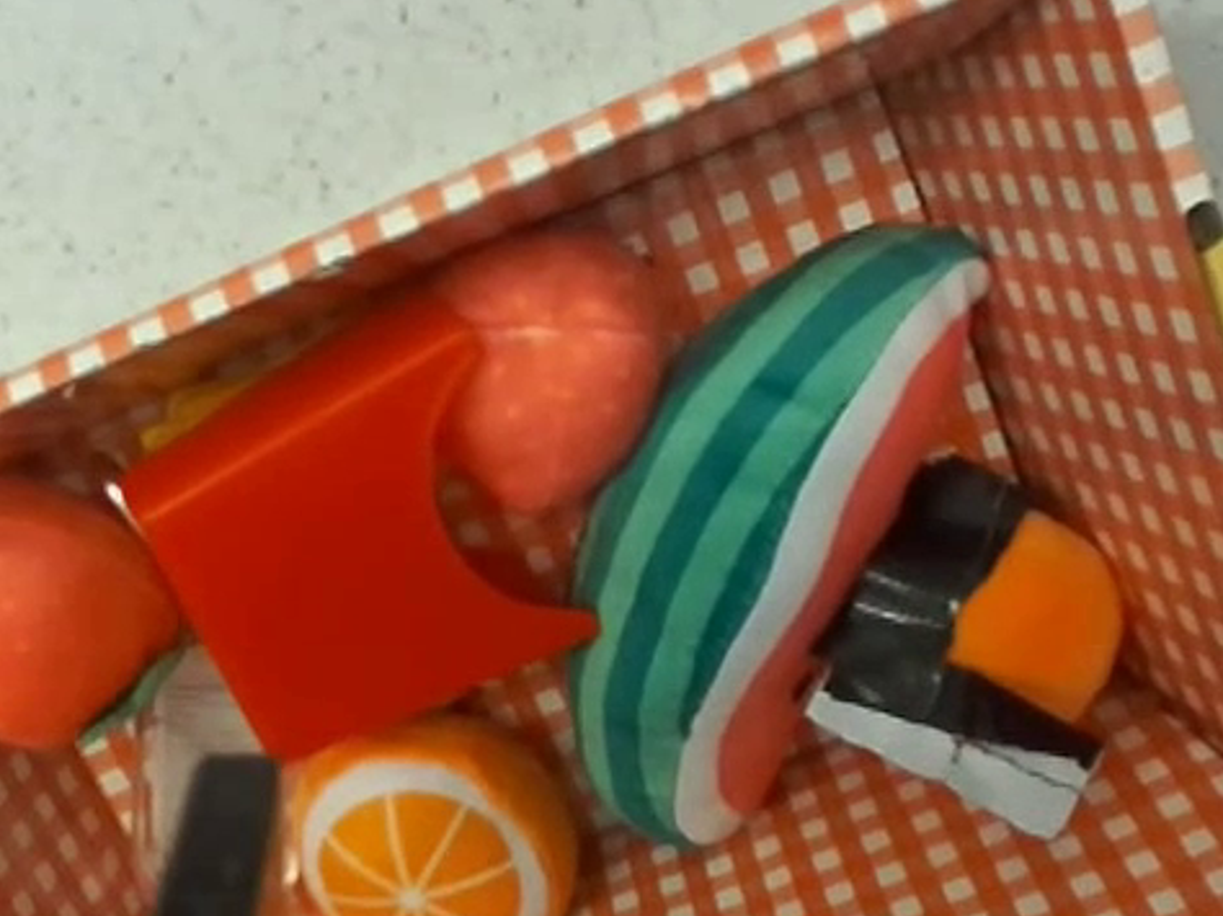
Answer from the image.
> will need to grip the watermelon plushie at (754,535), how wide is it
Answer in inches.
~2in
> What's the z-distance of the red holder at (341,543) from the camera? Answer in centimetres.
~35cm
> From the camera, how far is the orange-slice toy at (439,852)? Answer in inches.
~15in
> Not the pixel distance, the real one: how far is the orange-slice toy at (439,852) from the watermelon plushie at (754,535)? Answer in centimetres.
~9cm
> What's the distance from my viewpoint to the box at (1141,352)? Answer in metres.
~0.32m
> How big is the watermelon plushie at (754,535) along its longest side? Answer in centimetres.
~13cm
